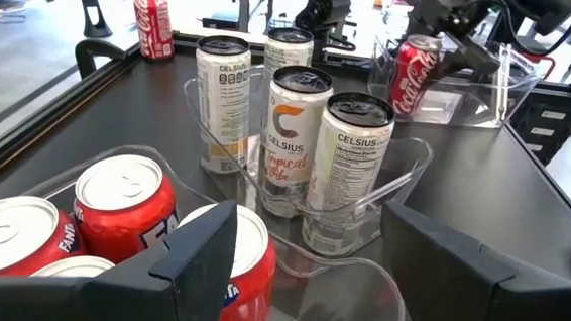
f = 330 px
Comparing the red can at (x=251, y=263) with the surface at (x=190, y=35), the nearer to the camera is the red can at (x=251, y=263).
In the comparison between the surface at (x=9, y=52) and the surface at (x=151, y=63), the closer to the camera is the surface at (x=151, y=63).
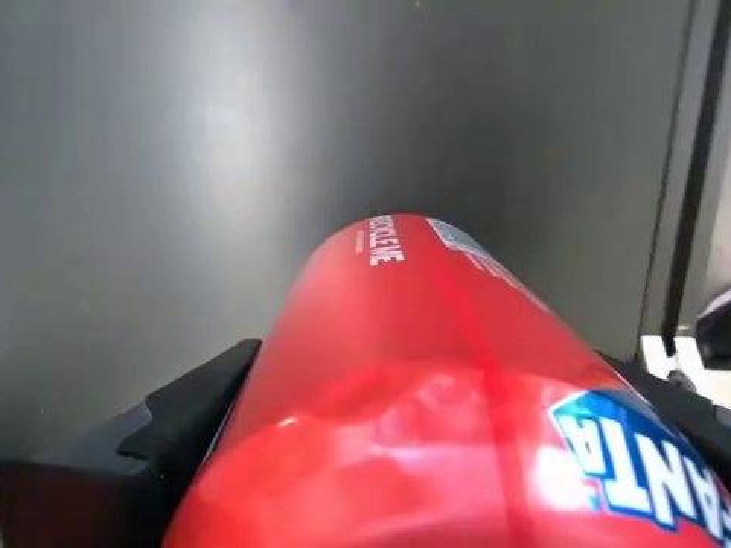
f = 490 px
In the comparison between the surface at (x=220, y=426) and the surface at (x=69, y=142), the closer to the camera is the surface at (x=220, y=426).
